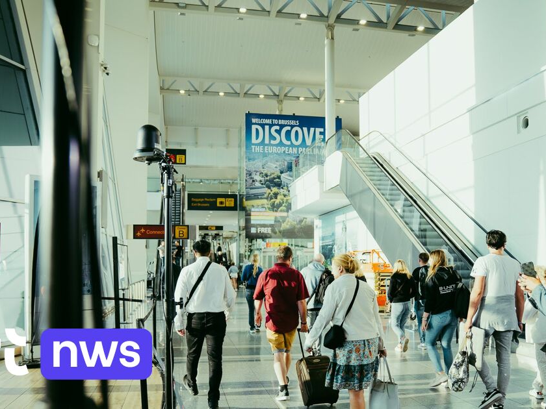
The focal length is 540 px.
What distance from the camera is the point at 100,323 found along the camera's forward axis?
81cm

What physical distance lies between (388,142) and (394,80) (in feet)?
5.81

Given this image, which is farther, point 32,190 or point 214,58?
point 214,58

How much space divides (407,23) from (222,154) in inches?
747

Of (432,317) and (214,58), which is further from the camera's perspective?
(214,58)

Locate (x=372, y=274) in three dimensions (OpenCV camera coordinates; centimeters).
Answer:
(257, 183, 1378)

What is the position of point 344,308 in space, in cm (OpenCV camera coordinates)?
(55, 80, 409)

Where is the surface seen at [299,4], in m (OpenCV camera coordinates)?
(0.91, -6.85, 18.37)

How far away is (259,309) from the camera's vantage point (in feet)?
19.5

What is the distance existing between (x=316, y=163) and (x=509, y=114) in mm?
9713

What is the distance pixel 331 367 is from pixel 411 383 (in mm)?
2279

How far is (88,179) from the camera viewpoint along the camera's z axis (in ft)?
2.49

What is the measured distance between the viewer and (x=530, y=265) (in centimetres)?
342

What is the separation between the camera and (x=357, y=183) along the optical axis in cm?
1336

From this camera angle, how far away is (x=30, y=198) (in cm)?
711

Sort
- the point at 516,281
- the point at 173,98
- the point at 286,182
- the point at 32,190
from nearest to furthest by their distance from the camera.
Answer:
the point at 516,281, the point at 32,190, the point at 286,182, the point at 173,98

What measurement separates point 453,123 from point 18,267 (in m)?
8.61

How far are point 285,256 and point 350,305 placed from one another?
1728 mm

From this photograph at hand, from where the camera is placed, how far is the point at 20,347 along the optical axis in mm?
8111

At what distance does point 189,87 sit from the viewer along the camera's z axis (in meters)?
27.3

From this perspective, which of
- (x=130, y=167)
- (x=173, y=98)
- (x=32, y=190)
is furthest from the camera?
(x=173, y=98)

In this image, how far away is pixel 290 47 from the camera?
21.9 m

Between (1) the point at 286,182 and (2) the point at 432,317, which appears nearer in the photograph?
(2) the point at 432,317
